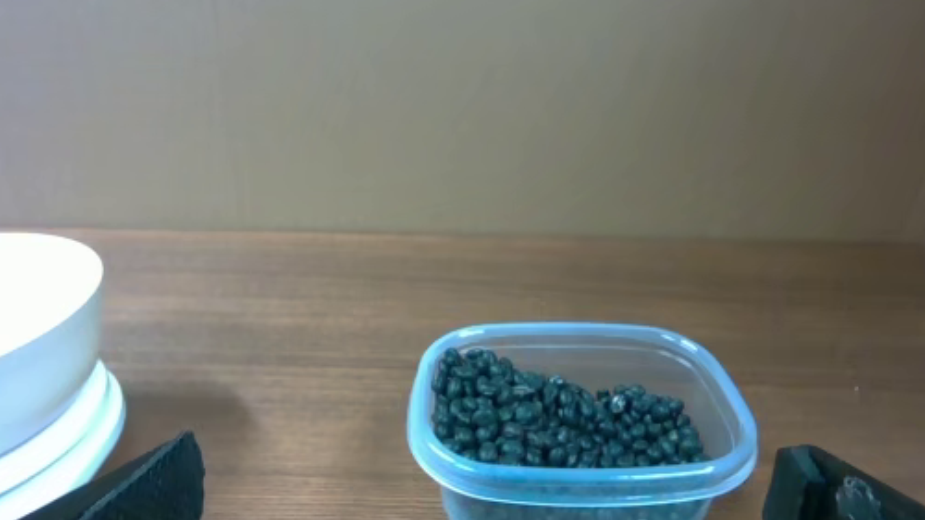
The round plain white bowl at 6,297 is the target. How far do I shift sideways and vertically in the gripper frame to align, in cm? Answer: Left 29.5 centimetres; down 10.1 centimetres.
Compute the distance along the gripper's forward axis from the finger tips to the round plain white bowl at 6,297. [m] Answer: 0.239 metres.
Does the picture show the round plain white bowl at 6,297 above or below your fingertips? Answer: Above.
